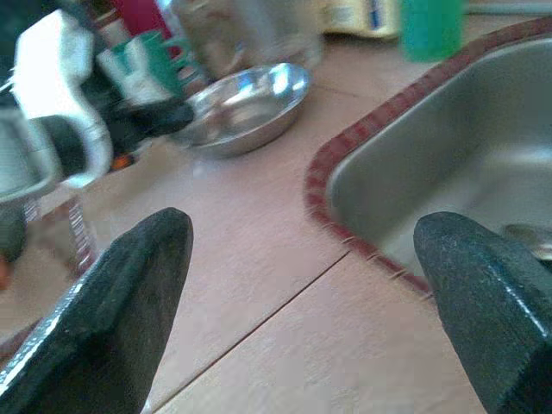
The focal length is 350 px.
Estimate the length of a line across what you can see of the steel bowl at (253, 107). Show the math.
Physical size ≈ 14.3 cm
Edges: (173, 138), (307, 88)
Size in the image = √((307 - 173)² + (138 - 88)²) = 143 px
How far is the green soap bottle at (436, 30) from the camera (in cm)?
32.0
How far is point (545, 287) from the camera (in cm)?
6.1
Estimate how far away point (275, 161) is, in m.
0.306
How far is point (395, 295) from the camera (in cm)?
17.9
